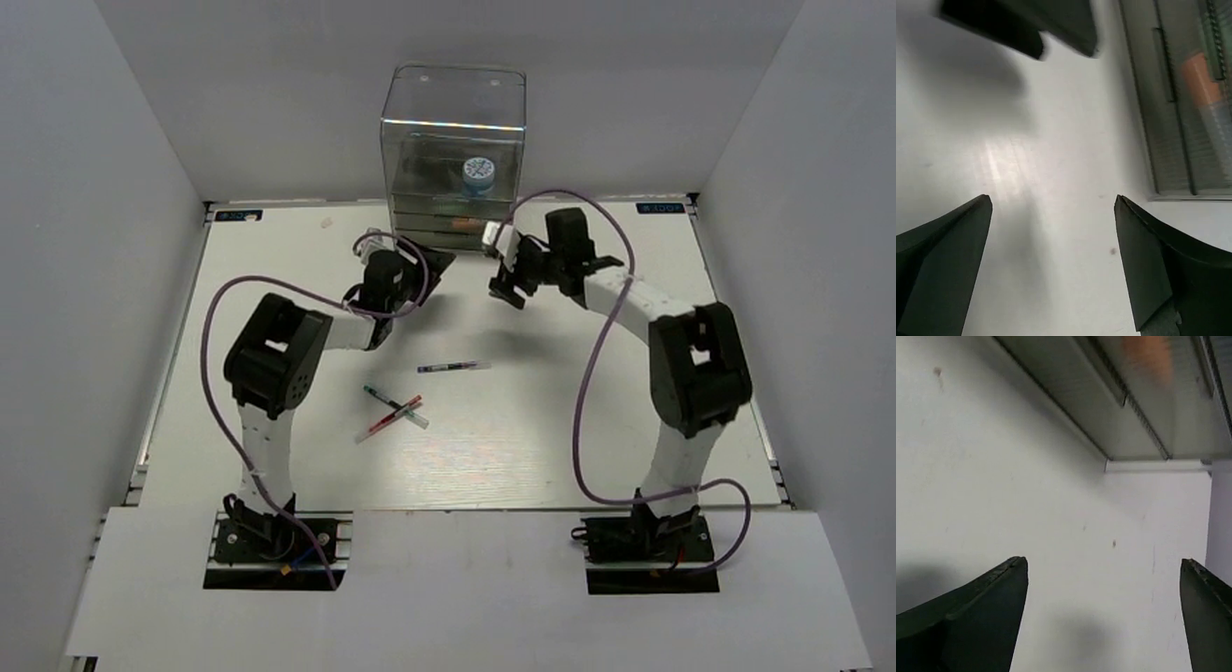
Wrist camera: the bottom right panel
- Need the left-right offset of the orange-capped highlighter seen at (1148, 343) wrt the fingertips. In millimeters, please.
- 21 mm to the right
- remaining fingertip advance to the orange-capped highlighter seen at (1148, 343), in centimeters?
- 9.7 cm
